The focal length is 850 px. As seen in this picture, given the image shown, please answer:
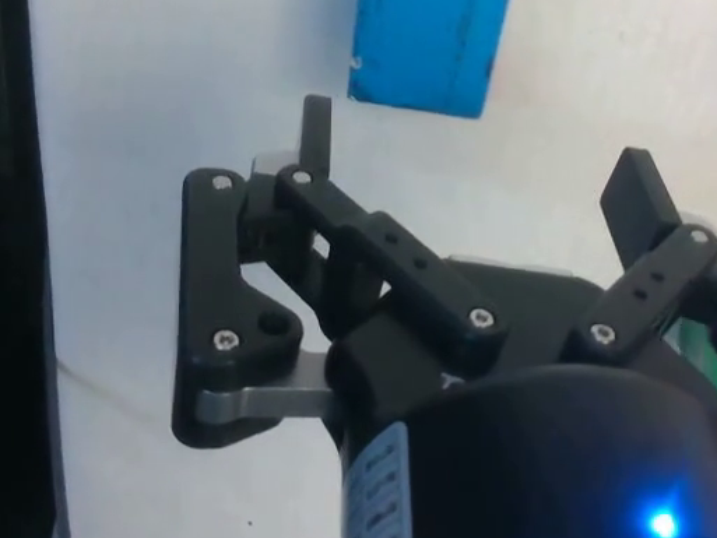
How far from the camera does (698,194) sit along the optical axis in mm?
375

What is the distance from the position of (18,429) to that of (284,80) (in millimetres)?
869

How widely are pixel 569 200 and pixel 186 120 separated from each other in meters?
0.17

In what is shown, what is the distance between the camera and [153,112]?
14.62 inches

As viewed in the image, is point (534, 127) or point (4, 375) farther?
point (4, 375)

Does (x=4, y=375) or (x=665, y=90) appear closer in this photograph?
(x=665, y=90)

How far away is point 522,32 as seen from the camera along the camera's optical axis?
33.4 cm

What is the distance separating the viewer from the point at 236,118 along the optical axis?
14.55 inches

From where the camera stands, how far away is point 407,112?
1.182ft

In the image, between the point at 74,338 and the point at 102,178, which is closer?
the point at 102,178

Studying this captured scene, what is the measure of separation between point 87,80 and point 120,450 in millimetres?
251

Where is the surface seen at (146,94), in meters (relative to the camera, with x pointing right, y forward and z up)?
(-0.091, 0.366, 0.075)

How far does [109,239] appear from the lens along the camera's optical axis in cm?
41.9

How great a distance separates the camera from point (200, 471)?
53.2 cm

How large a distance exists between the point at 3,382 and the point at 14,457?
0.13m

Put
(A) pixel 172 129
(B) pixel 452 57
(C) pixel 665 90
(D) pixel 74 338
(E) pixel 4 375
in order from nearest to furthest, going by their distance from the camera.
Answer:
1. (B) pixel 452 57
2. (C) pixel 665 90
3. (A) pixel 172 129
4. (D) pixel 74 338
5. (E) pixel 4 375

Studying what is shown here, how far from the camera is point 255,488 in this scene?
538 mm

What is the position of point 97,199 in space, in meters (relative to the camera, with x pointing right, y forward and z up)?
(-0.123, 0.404, 0.033)

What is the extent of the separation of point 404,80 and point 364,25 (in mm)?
24

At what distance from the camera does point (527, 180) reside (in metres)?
0.38

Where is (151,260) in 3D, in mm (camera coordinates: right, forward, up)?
(-103, 425, 4)

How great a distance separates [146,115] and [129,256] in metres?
0.08

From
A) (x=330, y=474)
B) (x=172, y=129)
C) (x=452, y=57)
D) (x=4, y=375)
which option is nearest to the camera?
(x=452, y=57)
